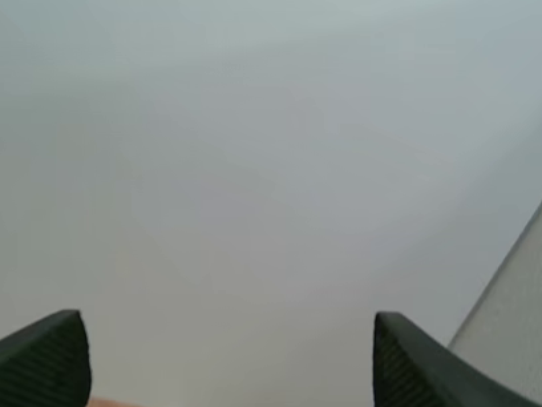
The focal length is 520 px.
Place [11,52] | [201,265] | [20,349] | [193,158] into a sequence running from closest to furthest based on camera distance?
1. [20,349]
2. [11,52]
3. [193,158]
4. [201,265]

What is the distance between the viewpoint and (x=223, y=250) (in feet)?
1.582

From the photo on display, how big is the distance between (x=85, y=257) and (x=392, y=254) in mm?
291

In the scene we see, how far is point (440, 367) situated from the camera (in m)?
0.085

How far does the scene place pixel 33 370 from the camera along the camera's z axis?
9.3 cm

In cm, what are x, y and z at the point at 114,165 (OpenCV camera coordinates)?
(-13.0, -3.2, 43.2)

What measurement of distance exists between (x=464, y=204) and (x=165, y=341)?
0.324 metres

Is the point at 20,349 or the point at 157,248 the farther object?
the point at 157,248

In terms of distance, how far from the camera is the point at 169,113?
1.382ft

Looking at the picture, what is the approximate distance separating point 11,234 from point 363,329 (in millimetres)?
351

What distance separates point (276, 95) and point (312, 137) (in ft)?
0.165

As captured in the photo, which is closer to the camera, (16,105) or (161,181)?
(16,105)

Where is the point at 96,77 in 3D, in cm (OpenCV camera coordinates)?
(-13.5, -9.8, 40.1)

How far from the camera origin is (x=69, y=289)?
47.3cm

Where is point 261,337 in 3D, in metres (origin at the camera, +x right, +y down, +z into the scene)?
(-0.010, 0.136, 0.527)

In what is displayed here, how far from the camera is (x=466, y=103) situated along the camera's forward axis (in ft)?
1.508

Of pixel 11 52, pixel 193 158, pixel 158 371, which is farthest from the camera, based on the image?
pixel 158 371

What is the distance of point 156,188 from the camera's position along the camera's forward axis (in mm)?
446

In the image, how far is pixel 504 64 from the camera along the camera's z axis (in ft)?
1.479

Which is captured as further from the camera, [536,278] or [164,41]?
[536,278]

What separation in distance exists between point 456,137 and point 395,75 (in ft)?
0.292

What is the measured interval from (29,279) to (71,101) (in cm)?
16.8

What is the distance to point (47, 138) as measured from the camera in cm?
41.5
